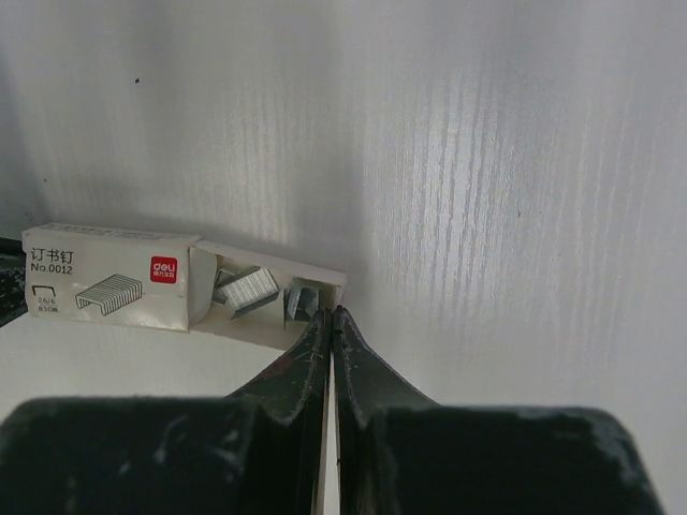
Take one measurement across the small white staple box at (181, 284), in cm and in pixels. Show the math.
Physical size ≈ 10.2 cm
Edge pixels: (26, 264), (335, 304)
Apparent size = √((335 − 26)² + (304 − 264)²) = 312 px
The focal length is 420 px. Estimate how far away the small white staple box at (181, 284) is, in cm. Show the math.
Depth = focal length × physical size ÷ apparent size = 420 × 10.2 ÷ 312 = 13.7 cm
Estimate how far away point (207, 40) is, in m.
0.127
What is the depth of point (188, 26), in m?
0.126
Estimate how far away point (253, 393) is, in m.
0.077
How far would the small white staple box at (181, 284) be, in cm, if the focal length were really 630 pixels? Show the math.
Depth = focal length × physical size ÷ apparent size = 630 × 10.2 ÷ 312 = 20.6 cm
